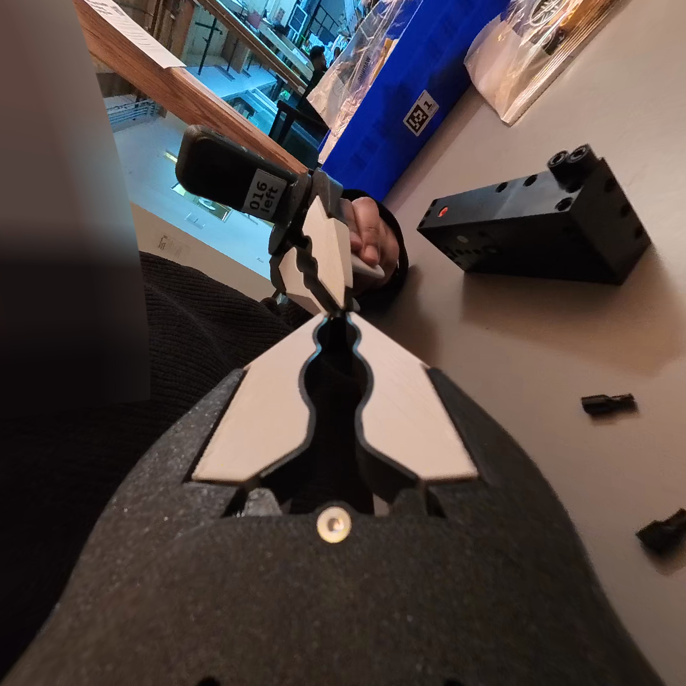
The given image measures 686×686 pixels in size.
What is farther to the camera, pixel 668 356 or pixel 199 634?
pixel 668 356

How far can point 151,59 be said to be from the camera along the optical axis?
1.342m

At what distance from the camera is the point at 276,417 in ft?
0.257

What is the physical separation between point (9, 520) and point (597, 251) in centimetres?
31.5

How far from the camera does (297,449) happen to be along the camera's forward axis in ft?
0.227

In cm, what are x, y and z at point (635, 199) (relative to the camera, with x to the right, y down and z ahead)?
(15.0, -7.4, 14.8)

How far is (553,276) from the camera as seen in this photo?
162 mm

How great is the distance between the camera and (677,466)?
99 mm

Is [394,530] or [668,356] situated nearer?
[394,530]

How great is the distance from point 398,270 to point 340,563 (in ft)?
0.902

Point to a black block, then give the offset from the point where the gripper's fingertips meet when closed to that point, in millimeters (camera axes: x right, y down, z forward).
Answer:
(538, 219), offset (85, -39, -27)

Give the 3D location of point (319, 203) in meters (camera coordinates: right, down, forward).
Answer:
(-0.016, -0.096, 0.199)

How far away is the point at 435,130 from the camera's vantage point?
39.7 centimetres

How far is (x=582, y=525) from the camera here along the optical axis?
112 millimetres

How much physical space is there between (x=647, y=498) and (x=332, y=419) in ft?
0.621

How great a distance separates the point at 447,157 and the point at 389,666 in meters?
0.410

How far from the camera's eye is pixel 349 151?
0.395 metres

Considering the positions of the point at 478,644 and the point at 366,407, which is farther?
the point at 366,407
